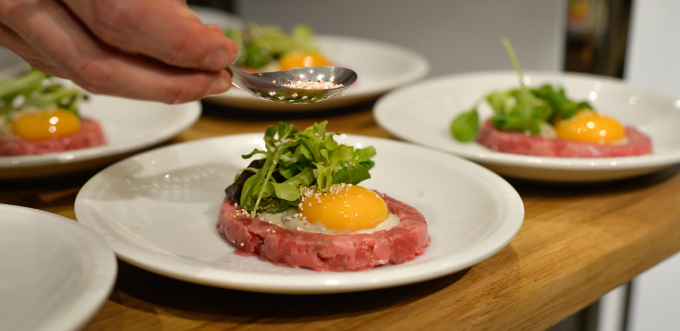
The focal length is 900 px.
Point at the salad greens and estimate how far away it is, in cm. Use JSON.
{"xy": [301, 166], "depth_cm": 54.3}
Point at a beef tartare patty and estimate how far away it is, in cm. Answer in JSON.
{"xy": [323, 243], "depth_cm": 48.7}
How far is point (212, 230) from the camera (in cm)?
55.0
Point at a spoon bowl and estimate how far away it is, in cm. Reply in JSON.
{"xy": [291, 76], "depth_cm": 53.9}
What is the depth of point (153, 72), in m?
0.447
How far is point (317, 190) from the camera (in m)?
0.533
